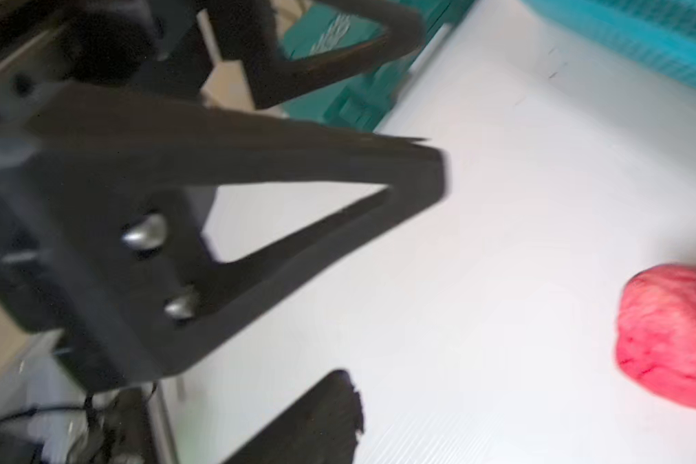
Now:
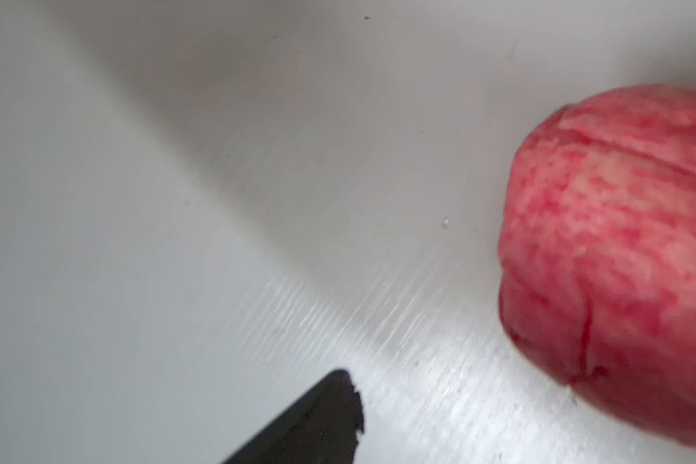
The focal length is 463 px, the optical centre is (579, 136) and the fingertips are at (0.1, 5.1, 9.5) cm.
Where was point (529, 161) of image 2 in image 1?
[629, 288]
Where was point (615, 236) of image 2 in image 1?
[657, 312]
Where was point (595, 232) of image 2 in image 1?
[651, 311]
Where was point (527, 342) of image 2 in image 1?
[623, 359]
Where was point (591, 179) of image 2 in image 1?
[649, 293]
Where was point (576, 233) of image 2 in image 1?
[645, 312]
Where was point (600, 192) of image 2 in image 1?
[652, 297]
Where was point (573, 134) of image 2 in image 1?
[643, 279]
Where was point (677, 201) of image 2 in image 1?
[675, 300]
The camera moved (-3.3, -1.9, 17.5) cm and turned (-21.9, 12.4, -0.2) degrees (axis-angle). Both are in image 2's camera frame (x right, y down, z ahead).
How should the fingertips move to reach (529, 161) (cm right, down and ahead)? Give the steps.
Same point in image 1: (629, 288)
Lens distortion: small, but non-square pixels can throw off triangulation
Depth ≈ 10.7 cm
Right of the camera = (x - centre x) · depth / focal length = (529 - 579) · 10.7 / 463 = -1.2 cm
Down from the camera = (y - centre y) · depth / focal length = (161 - 136) · 10.7 / 463 = 0.6 cm
Offset = (right, down, depth) - fingertips = (-1.2, 0.6, 10.7) - (0.1, 5.1, 9.5) = (-1.3, -4.5, 1.2) cm
Would closing now pinch that exact spot? no
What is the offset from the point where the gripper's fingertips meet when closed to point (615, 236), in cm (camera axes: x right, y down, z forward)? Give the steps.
Same point in image 1: (657, 312)
Lens distortion: small, but non-square pixels can throw off triangulation
Depth ≈ 9.4 cm
Right of the camera ≈ 0.8 cm
Down from the camera ≈ 1.9 cm
Offset = (right, down, depth) - fingertips = (0.8, 1.9, 9.4) - (0.1, 5.1, 9.5) = (0.7, -3.2, -0.1) cm
Would closing now pinch that exact spot? no
